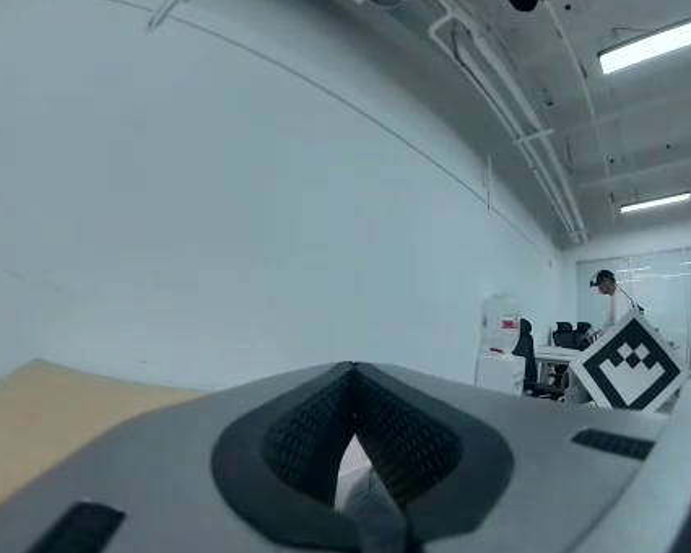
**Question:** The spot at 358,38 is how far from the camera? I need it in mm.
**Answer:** about 1209 mm

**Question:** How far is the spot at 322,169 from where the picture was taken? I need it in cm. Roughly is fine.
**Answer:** about 106 cm

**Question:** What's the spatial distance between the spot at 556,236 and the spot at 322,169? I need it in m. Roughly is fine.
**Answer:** about 5.15 m

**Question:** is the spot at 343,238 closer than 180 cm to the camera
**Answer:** yes

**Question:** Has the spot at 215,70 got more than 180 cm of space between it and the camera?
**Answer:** no

